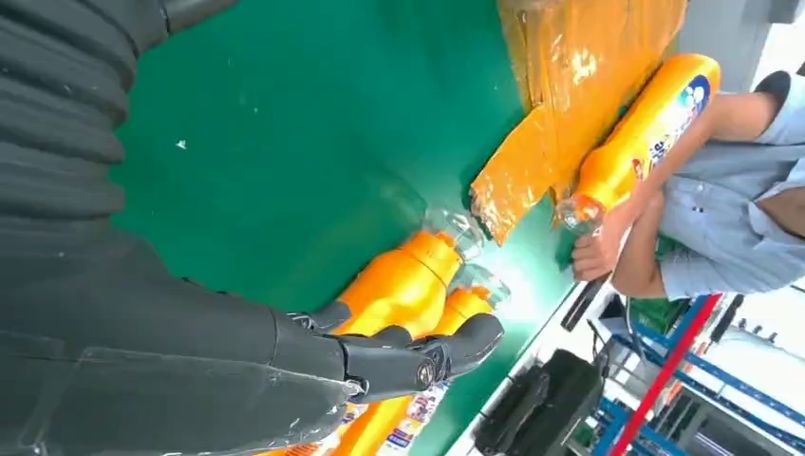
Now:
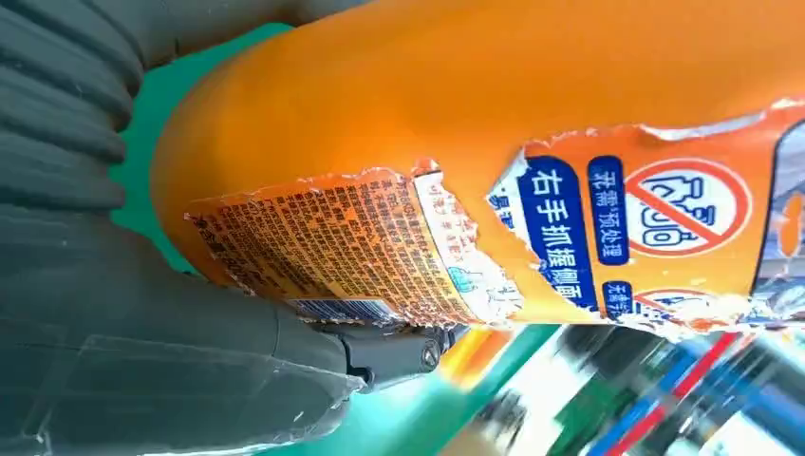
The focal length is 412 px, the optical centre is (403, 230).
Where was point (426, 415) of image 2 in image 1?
out of view
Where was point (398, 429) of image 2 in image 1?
out of view
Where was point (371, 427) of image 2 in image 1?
out of view
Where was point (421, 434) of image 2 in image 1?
out of view
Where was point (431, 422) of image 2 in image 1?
out of view
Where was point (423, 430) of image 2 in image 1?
out of view
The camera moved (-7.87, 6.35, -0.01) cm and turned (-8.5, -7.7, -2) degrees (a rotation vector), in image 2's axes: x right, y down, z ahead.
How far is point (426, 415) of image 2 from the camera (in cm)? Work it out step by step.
Same point in image 1: out of view, so can't triangulate
Estimated depth: about 60.1 cm
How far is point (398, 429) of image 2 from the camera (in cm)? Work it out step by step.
Same point in image 1: out of view, so can't triangulate
Estimated depth: about 56.9 cm
